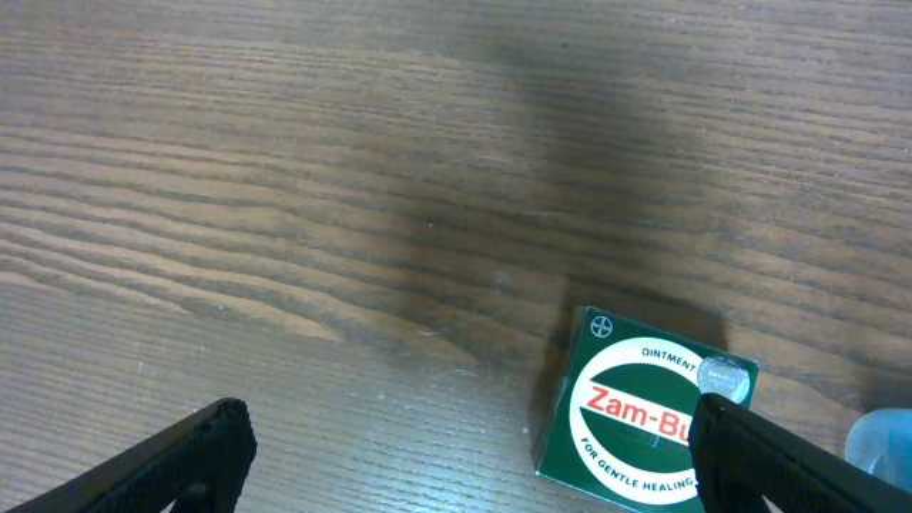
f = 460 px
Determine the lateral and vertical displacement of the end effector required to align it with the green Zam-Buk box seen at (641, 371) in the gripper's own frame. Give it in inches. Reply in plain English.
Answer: The sideways and vertical offset from the gripper's axis to the green Zam-Buk box seen at (641, 371) is 2.5 in to the right and 1.4 in down.
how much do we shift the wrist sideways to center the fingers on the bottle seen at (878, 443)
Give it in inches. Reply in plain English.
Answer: The horizontal offset in the image from the tool tip to the bottle seen at (878, 443) is 6.1 in to the right.
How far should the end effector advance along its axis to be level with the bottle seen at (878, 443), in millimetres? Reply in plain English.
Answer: Counting only the direction the gripper points, the bottle seen at (878, 443) is ahead of the jaw tips by 51 mm.
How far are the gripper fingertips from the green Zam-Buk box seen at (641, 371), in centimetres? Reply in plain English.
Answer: The straight-line distance between the gripper tips and the green Zam-Buk box seen at (641, 371) is 9.3 cm.
